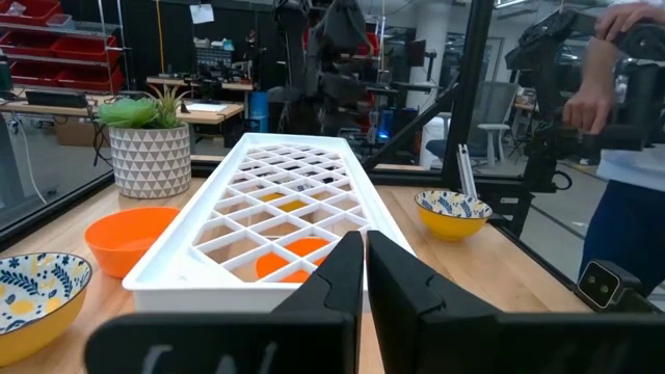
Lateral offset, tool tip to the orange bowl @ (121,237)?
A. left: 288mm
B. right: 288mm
A.
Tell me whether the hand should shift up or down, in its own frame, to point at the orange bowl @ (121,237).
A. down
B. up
A.
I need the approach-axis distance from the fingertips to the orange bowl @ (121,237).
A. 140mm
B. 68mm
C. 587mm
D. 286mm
D.
